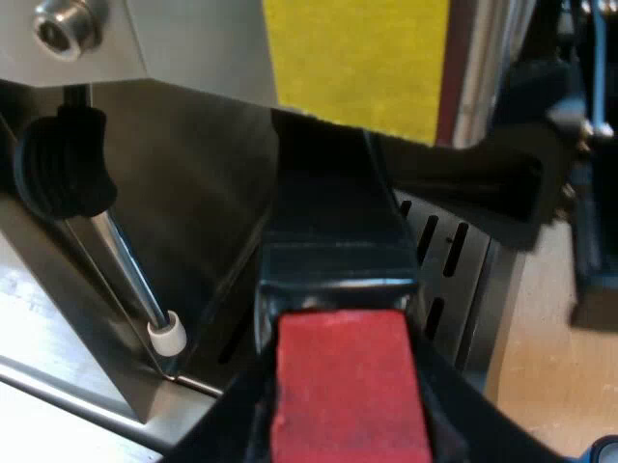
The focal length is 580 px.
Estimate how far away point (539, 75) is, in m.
0.150
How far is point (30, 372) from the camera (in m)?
0.255
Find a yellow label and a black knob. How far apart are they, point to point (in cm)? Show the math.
Yellow label: at (357, 58), depth ~ 7.9 cm
Black knob: at (58, 164), depth ~ 14.8 cm
Gap in the image plane ~ 7.0 cm
Depth gap = 14.8 - 7.9 = 6.9 cm
Distance = sqrt(gap in the image plane**2 + depth gap**2) = sqrt(7.0**2 + 6.9**2) = 9.8 cm
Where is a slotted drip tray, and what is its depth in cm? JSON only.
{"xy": [439, 260], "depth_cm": 28.1}
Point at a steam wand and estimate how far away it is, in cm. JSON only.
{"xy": [130, 270], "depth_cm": 19.3}
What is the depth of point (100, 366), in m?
0.209
